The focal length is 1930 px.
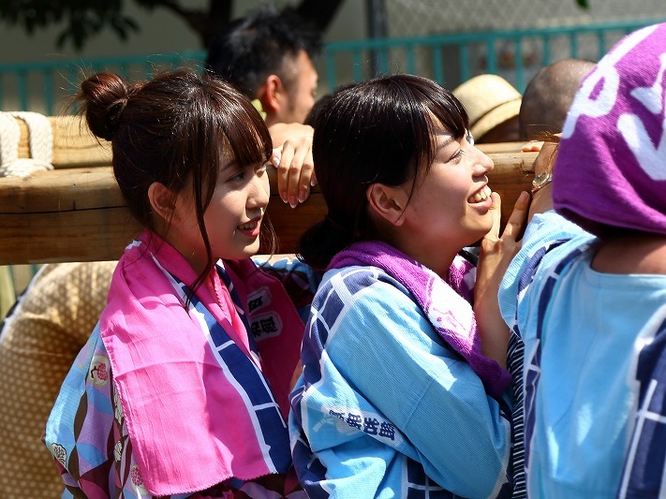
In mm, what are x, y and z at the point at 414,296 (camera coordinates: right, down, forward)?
(145, 83, 3433)

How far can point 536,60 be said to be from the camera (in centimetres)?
1308

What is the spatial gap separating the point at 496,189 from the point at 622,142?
1.43 meters

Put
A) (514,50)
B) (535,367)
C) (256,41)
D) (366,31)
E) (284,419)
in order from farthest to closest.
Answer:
(366,31), (514,50), (256,41), (284,419), (535,367)

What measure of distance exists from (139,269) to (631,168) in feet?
5.39

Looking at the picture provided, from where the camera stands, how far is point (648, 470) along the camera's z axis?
227cm

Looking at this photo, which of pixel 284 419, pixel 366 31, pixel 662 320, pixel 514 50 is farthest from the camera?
pixel 366 31

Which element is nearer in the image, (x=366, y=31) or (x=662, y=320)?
(x=662, y=320)

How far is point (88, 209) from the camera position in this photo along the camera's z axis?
13.3ft

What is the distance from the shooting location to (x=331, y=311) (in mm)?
3430

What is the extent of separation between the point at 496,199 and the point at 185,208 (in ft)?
2.01

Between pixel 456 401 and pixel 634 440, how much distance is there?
0.90 m

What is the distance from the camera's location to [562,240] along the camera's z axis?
3.15m

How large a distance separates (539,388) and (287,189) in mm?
1324

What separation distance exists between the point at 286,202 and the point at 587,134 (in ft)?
5.34

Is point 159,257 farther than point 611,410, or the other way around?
point 159,257

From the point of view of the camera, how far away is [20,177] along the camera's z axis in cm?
422

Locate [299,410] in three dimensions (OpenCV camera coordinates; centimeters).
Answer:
(-6, 29, 345)

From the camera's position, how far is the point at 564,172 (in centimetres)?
248

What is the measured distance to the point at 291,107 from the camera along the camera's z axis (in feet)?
24.0

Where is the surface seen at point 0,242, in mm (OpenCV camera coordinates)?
(-715, -14, 4157)

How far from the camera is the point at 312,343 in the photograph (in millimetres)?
3463

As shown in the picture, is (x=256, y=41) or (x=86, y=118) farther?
(x=256, y=41)
